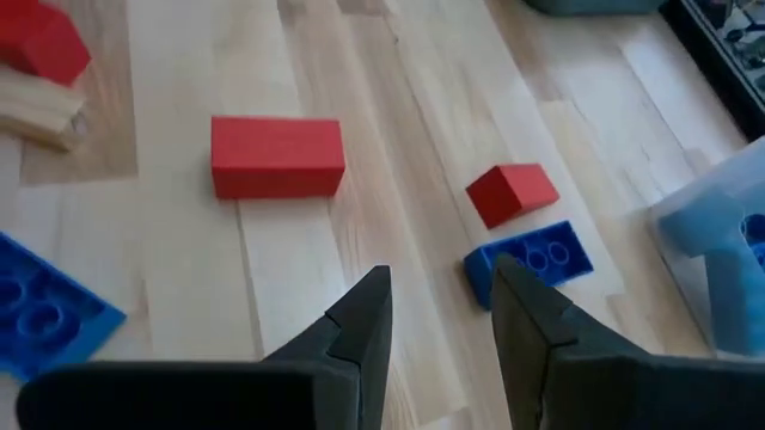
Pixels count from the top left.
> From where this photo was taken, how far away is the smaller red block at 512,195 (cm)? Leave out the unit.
21.9
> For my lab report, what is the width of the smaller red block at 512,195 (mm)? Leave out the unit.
31
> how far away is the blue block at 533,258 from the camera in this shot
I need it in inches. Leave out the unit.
8.3
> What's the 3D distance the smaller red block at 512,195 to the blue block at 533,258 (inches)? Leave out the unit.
1.5
